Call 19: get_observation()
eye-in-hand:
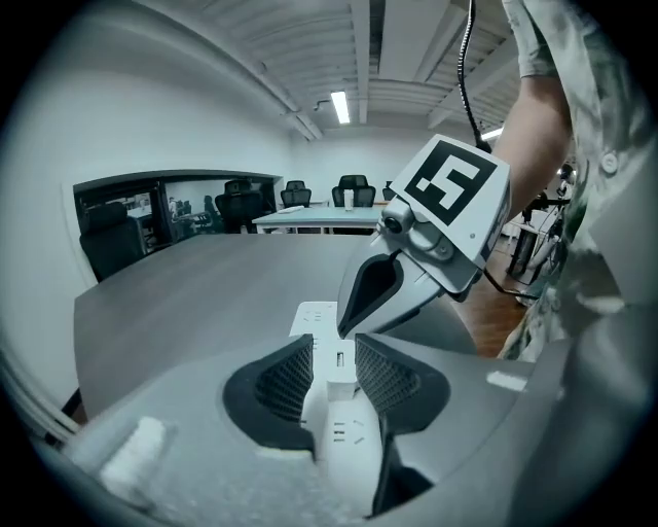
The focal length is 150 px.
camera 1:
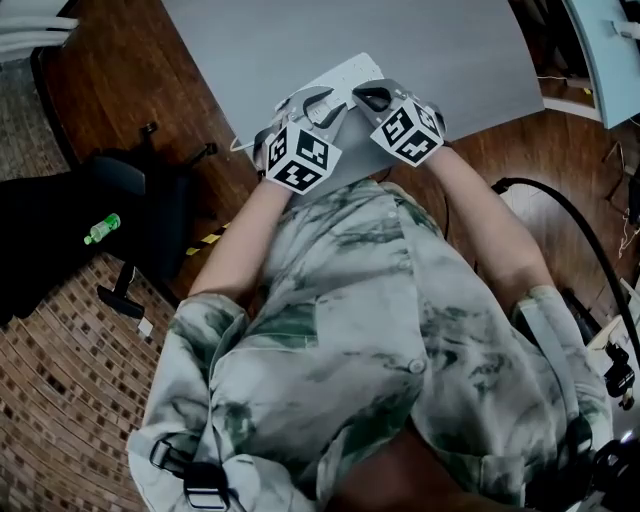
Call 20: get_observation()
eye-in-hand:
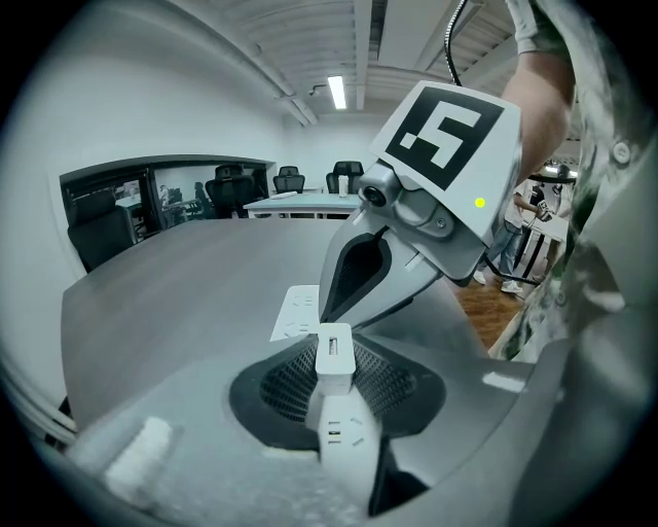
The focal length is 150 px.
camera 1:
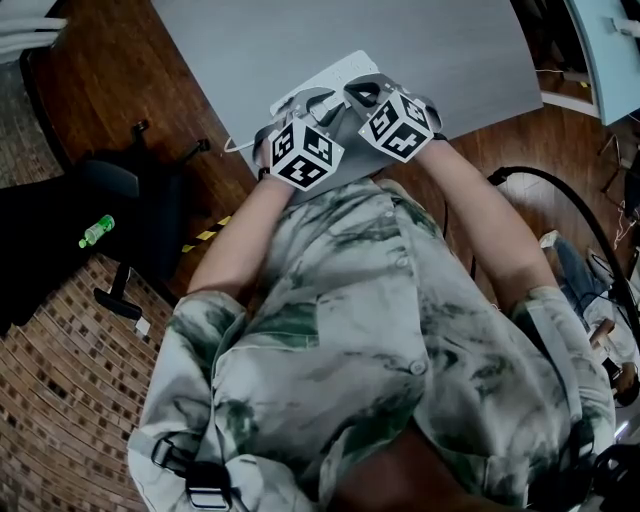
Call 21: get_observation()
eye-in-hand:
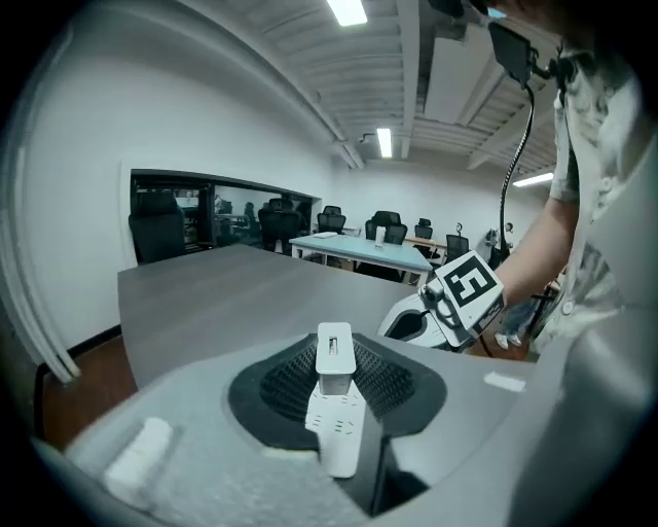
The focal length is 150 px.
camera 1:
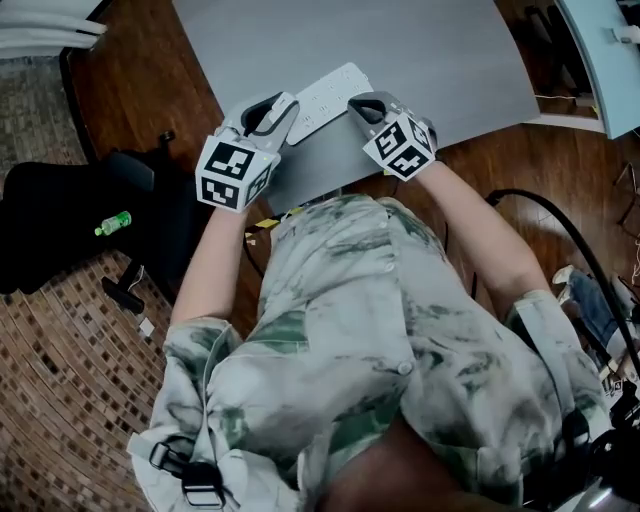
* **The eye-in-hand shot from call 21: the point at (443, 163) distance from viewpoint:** 2.816 m
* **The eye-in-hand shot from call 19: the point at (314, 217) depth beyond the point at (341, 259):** 0.646 m
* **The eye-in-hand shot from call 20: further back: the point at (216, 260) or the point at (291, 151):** the point at (291, 151)
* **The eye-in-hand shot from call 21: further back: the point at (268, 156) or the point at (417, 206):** the point at (417, 206)
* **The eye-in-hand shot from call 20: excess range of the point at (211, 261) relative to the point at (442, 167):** 0.234 m
